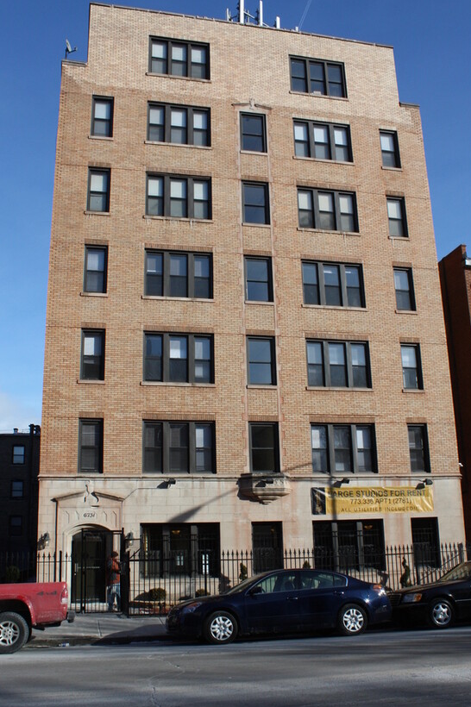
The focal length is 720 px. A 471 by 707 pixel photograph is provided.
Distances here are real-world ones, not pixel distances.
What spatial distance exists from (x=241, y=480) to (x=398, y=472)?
5.95 metres

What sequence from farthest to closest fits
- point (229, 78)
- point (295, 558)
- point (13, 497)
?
1. point (13, 497)
2. point (229, 78)
3. point (295, 558)

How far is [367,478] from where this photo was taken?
25.6m

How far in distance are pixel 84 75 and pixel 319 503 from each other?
60.0ft

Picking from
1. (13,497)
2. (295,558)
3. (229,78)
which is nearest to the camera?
(295,558)

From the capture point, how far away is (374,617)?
50.4ft

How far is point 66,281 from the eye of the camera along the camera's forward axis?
82.5 feet

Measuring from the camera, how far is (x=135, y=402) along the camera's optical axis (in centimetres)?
2439

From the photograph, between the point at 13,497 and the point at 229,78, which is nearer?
the point at 229,78

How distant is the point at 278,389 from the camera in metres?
25.7

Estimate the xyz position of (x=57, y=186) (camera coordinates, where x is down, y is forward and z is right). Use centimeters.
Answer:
(-605, 2625, -646)

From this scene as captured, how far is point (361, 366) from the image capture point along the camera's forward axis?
1065 inches

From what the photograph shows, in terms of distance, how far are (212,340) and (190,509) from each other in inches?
236

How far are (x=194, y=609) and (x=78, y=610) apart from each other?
26.8 feet

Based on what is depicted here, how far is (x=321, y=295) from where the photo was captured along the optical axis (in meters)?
27.3

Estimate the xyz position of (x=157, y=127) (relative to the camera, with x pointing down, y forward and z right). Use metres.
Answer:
(-8.76, 28.02, -3.02)

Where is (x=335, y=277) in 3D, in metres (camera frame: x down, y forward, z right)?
(-2.93, 27.75, 3.87)

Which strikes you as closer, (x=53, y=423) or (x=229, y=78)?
(x=53, y=423)

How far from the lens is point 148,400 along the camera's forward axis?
966 inches

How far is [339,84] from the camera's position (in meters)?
30.8

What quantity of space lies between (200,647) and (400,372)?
15.6 metres

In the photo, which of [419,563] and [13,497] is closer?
[419,563]

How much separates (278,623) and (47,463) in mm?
11038
